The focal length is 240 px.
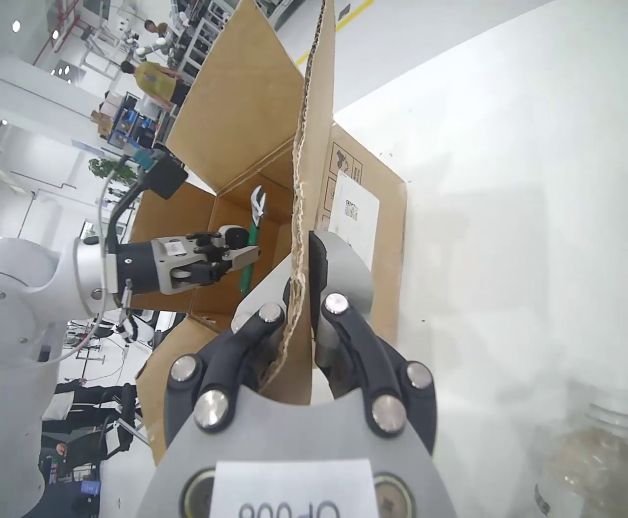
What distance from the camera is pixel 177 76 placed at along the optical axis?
3806 millimetres

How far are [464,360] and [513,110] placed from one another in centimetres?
28.5

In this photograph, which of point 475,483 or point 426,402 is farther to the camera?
point 475,483

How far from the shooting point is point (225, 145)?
0.287 metres

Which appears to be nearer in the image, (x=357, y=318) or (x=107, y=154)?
(x=357, y=318)

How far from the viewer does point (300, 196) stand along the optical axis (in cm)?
10.8

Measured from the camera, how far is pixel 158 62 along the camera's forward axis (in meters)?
3.870

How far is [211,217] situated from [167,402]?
1.113 ft

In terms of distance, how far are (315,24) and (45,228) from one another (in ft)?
22.051

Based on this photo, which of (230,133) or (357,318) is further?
(230,133)

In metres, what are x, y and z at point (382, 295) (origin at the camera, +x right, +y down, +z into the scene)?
(0.085, 0.050, 0.259)

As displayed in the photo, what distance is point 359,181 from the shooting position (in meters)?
0.224

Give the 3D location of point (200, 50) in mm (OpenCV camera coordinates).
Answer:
(-1811, -3461, 3860)

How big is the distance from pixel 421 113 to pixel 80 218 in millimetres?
7261

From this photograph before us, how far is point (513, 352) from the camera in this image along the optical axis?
201 mm

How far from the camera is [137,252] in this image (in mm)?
233

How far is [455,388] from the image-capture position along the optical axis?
0.749 ft
